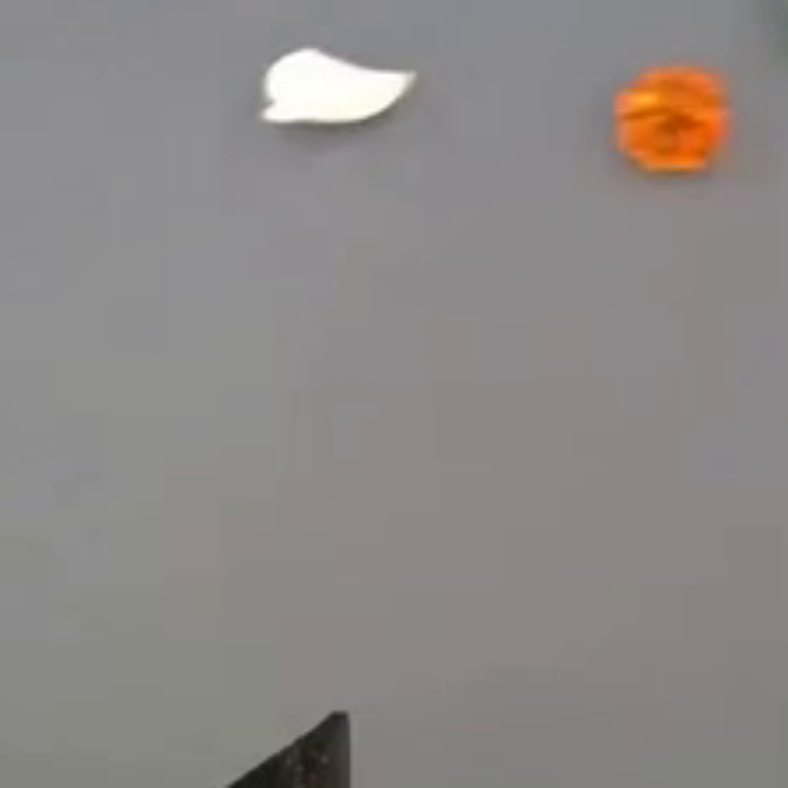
Set the gripper width for the orange pumpkin: how wide is it?
0.025 m.
What's the distance from my viewpoint to the orange pumpkin?
0.255 m.
